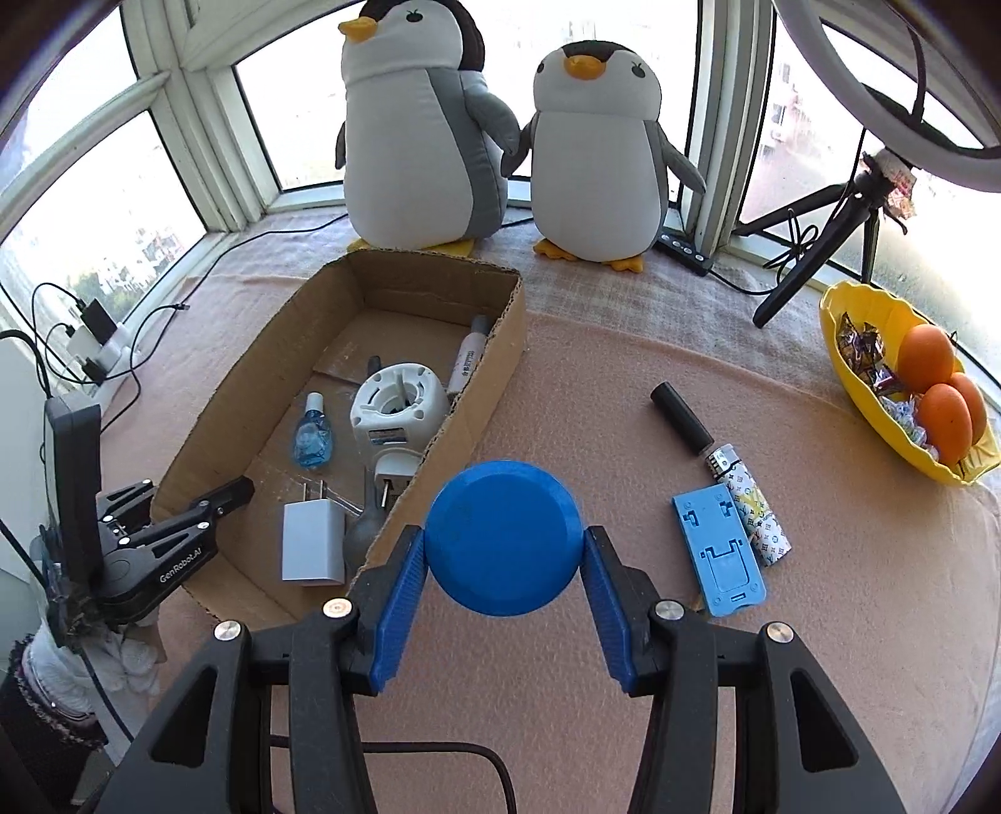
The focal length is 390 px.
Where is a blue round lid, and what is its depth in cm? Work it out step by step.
Pixel: (502, 530)
Edges: (424, 538), (582, 538)
Apparent span = 582 - 424 = 158 px
Physical span ≈ 4.8 cm
Depth = focal length · physical span / apparent span = 390 · 4.8 / 158 = 11.8 cm
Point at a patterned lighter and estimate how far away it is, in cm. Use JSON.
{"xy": [766, 535], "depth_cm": 18.7}
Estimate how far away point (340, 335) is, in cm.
30.3
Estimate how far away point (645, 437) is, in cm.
23.9
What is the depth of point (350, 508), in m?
0.227
